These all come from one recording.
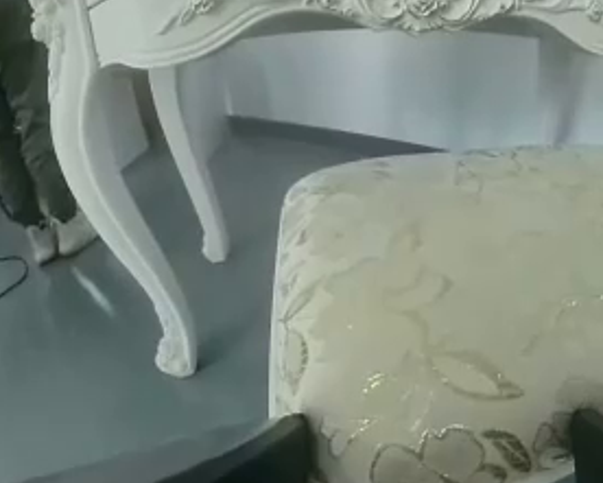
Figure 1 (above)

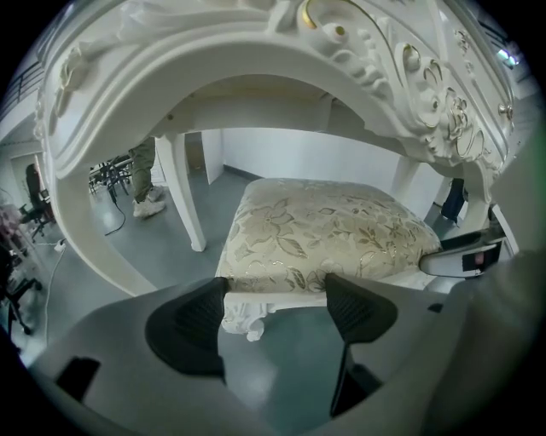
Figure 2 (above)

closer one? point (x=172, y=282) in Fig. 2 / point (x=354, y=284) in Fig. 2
point (x=354, y=284) in Fig. 2
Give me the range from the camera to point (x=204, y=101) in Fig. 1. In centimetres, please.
169
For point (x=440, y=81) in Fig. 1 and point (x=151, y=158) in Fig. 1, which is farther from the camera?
point (x=151, y=158) in Fig. 1
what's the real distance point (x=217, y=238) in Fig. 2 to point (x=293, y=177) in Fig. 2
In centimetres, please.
74
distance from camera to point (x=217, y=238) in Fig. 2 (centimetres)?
66
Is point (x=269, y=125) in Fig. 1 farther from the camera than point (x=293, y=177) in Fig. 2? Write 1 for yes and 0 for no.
1
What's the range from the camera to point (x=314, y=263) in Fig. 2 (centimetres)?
9
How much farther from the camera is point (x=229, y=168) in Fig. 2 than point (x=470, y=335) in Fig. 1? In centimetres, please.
137
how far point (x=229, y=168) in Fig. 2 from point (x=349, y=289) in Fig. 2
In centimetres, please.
162
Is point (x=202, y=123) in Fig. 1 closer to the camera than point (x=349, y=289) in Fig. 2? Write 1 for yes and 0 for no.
0
